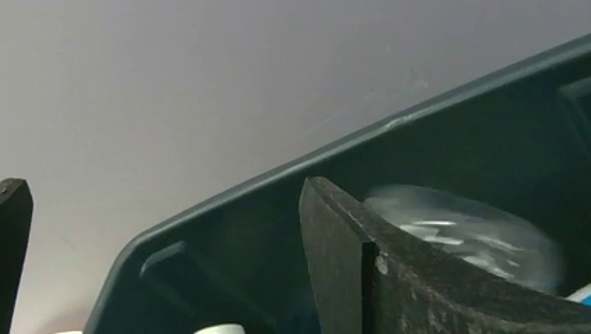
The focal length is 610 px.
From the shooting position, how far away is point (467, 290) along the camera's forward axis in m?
0.086

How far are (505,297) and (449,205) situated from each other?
24.2 cm

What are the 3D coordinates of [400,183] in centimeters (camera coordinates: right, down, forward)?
(5.1, 0.7, 31.8)

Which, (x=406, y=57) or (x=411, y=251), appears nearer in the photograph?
(x=411, y=251)

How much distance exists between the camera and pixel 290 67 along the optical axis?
402 mm

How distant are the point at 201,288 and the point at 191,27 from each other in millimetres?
169

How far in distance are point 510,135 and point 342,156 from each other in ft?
0.252

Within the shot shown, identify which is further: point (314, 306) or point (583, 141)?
point (314, 306)

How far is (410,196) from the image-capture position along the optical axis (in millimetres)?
321

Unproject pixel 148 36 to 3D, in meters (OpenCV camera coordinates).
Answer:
(-0.098, -0.087, 0.389)

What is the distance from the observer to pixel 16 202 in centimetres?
12.9

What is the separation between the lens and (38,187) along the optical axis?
0.472 m

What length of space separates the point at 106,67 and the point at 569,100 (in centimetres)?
27.9

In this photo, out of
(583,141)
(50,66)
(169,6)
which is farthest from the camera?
(50,66)

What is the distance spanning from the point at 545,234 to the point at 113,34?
27.8cm

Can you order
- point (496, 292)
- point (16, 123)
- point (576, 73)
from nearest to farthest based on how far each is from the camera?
point (496, 292)
point (576, 73)
point (16, 123)

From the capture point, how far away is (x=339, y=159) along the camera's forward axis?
12.41 inches

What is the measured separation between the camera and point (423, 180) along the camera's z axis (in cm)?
31.6

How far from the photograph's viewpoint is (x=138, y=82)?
1.346 feet

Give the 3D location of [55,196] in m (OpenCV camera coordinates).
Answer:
(-0.198, 0.026, 0.477)

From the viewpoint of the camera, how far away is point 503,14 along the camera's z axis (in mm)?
378

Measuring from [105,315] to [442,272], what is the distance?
29.5cm

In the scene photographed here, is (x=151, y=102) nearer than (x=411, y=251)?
No
